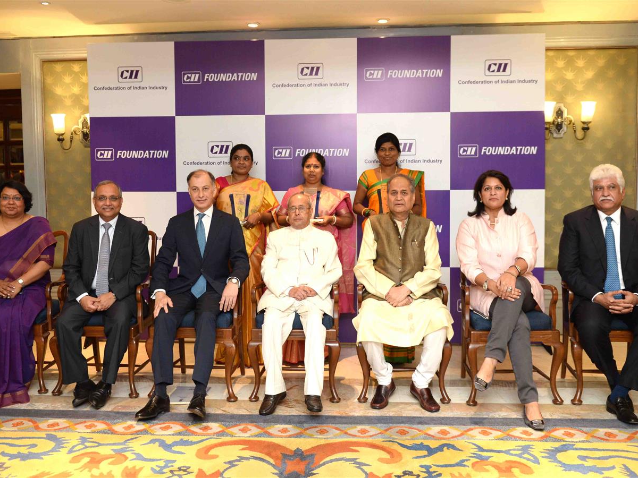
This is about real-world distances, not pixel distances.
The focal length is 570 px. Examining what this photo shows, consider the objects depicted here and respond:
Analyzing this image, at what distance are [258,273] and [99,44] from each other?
103 inches

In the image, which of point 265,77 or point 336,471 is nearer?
point 336,471

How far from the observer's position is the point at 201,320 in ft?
11.9

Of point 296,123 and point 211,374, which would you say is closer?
point 211,374

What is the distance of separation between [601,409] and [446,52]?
3.15 m

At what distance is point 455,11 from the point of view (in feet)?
17.1

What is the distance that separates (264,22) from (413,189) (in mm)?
2649

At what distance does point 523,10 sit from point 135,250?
13.1 ft

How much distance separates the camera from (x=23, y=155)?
23.2ft

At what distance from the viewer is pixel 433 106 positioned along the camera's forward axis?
201 inches

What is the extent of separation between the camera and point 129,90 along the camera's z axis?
5.23 m

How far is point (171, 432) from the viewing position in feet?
10.6

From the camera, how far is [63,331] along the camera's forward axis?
12.1 ft

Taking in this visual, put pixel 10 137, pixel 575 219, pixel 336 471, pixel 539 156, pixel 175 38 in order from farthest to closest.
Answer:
pixel 10 137 > pixel 175 38 > pixel 539 156 > pixel 575 219 > pixel 336 471

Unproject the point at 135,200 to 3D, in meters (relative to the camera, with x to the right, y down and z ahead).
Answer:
(-1.69, -0.35, 5.26)

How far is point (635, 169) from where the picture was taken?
5.86 meters

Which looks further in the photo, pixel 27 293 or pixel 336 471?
pixel 27 293

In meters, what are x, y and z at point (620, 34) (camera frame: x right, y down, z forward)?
(2.97, -2.02, 5.69)

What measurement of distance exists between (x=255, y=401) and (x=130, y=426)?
2.61 feet

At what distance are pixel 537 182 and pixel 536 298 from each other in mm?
1620

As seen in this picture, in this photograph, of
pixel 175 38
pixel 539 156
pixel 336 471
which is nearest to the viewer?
pixel 336 471

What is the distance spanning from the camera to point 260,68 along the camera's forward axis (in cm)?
517

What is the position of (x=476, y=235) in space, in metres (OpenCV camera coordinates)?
(1.07, -0.02, 3.94)
